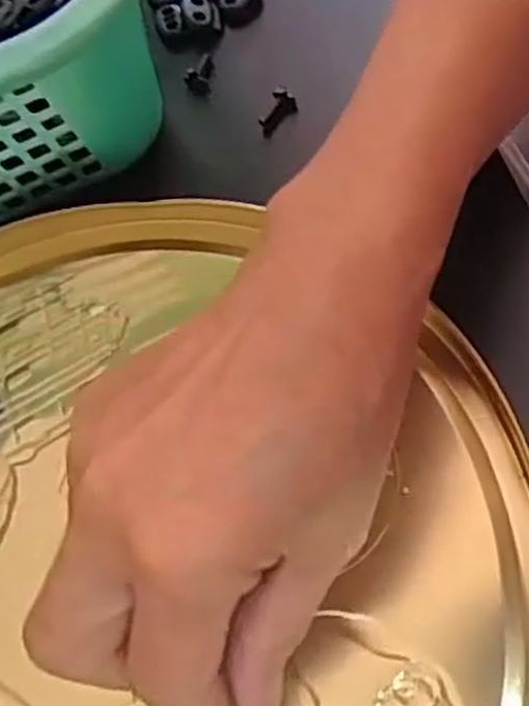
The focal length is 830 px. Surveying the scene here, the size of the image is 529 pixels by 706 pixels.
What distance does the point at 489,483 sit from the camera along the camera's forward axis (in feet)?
0.906

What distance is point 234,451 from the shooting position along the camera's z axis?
0.658 feet

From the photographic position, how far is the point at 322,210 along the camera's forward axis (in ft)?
0.719

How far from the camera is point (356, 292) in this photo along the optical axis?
0.208m

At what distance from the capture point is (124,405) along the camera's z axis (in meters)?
0.224

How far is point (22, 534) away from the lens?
304mm

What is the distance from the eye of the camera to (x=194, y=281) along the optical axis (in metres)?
0.400

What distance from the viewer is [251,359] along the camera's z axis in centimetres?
20.9

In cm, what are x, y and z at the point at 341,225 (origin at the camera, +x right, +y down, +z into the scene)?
(2.1, -3.4, 21.3)

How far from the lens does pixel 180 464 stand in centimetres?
20.1
